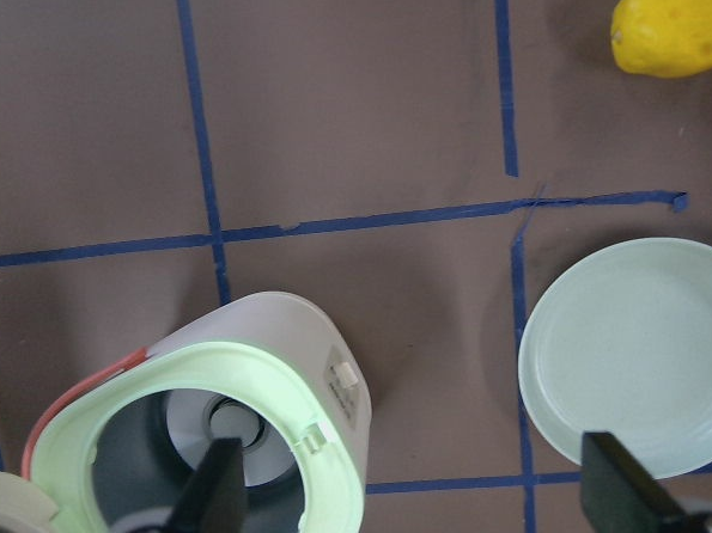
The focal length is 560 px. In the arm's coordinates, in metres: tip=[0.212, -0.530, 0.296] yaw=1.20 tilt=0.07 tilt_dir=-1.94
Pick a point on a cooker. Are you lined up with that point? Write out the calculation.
Cooker: at (257, 353)
Going straight down, the gripper lands at: (409, 276)
Gap right in the picture ≈ -0.082 m
Gap up in the picture ≈ -0.015 m
Picture right, in the arm's axes = (cos(yaw), sin(yaw)) = (cos(1.20), sin(1.20)) = (0.362, 0.932)
Picture up, in the arm's axes = (-sin(yaw), cos(yaw)) = (-0.932, 0.362)
Move = gap right × picture right + gap up × picture up = -0.082 × (0.362, 0.932) + (-0.015) × (-0.932, 0.362) = (-0.016, -0.082) m
Goal = tip + move = (0.212, -0.530) + (-0.016, -0.082) = (0.196, -0.612) m
Distance to move = √((-0.016)² + (-0.082)²) = 0.084 m
Lined up (within 0.02 m)? 0.084 ≥ 0.02, so no
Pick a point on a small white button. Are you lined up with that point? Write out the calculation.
Small white button: at (340, 375)
Going straight down, the gripper lands at: (409, 276)
Gap right in the picture ≈ -0.048 m
Gap up in the picture ≈ -0.054 m
Picture right, in the arm's axes = (cos(yaw), sin(yaw)) = (cos(1.20), sin(1.20)) = (0.362, 0.932)
Picture up, in the arm's axes = (-sin(yaw), cos(yaw)) = (-0.932, 0.362)
Move = gap right × picture right + gap up × picture up = -0.048 × (0.362, 0.932) + (-0.054) × (-0.932, 0.362) = (0.033, -0.064) m
Goal = tip + move = (0.212, -0.530) + (0.033, -0.064) = (0.245, -0.594) m
Distance to move = √(0.033² + (-0.064)²) = 0.072 m
Lined up (within 0.02 m)? 0.072 ≥ 0.02, so no
